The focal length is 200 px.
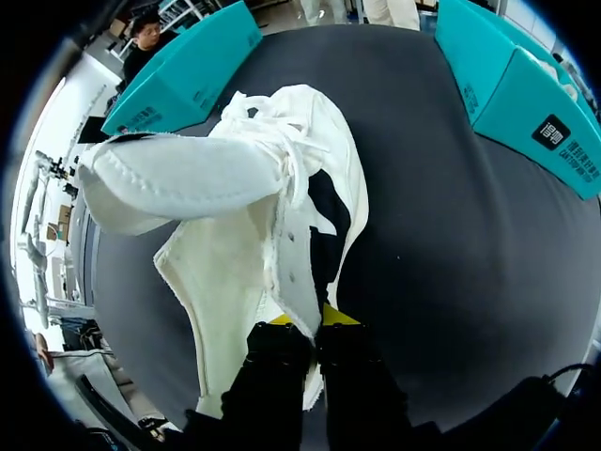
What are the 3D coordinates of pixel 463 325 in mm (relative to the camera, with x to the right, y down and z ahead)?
(145, 92, 136)

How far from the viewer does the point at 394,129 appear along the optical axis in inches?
7.27

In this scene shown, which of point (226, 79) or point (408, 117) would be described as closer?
point (408, 117)

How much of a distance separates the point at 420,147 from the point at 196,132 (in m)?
0.335

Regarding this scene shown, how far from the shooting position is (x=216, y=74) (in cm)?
23.5

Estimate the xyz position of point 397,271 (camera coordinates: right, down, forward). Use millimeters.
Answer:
(73, 35, 162)

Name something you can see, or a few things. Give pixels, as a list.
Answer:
- white shoe [244,216]

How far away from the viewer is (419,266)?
0.158 m

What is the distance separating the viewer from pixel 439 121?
17.3 cm

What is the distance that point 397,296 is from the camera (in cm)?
15.9

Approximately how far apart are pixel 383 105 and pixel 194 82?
28.8 cm

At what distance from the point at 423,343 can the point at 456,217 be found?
4.91 inches

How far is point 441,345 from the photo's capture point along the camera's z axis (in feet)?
0.454

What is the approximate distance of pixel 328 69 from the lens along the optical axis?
0.732 ft

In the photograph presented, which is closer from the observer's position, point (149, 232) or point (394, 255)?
point (394, 255)

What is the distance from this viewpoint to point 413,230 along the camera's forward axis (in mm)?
165

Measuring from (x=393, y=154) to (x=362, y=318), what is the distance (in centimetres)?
16.3
